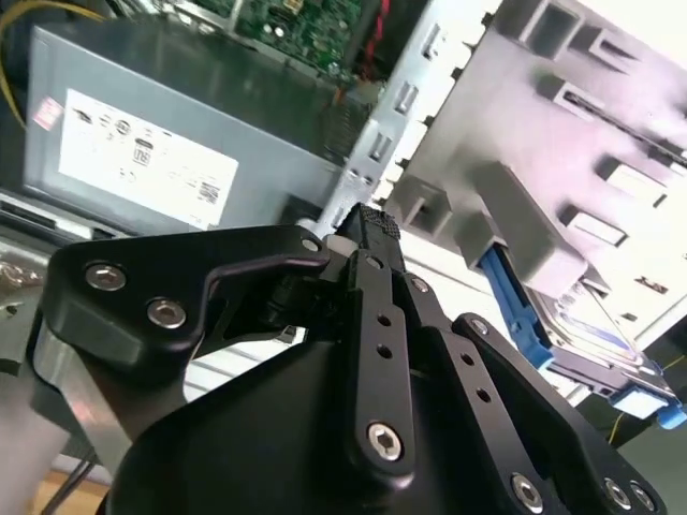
**Question:** Check: the disk nearer than 60 centimetres to camera? (yes/no)
**Answer:** yes

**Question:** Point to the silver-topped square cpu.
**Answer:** I don't see any silver-topped square cpu in this image.

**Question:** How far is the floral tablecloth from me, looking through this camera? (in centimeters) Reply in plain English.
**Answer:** I don't see the floral tablecloth anywhere in the frame.

